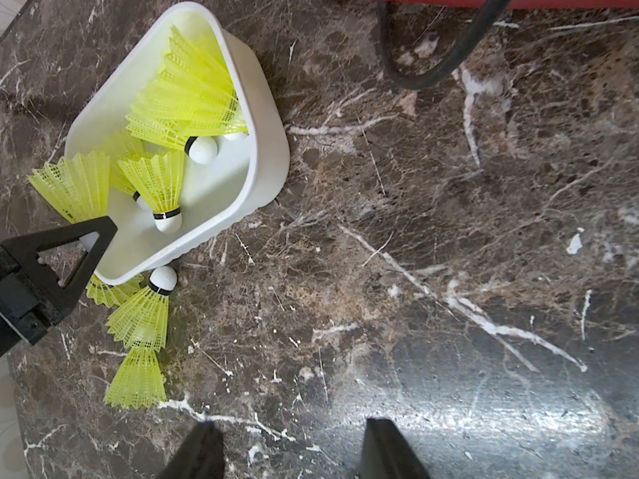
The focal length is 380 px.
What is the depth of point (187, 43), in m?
0.30
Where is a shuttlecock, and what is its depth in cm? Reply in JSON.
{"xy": [154, 173], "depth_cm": 35.7}
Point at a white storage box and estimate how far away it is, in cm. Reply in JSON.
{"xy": [210, 191], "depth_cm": 37.2}
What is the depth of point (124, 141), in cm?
39.3
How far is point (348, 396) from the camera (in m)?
0.31
